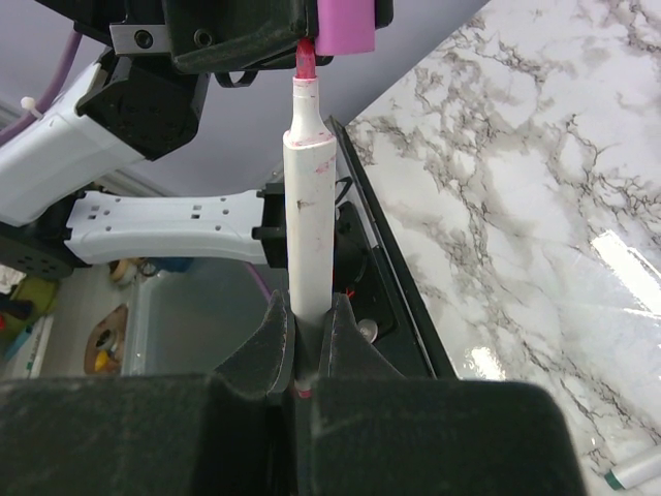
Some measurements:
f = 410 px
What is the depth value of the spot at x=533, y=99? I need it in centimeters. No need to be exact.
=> Approximately 43 cm.
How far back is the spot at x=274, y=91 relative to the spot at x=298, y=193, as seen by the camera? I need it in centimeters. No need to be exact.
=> Approximately 52 cm.
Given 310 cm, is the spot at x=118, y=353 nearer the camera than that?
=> Yes.
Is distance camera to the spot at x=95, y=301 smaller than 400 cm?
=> Yes.
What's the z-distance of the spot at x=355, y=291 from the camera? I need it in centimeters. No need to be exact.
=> Approximately 47 cm.
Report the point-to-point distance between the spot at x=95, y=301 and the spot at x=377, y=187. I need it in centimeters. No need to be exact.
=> Approximately 261 cm.
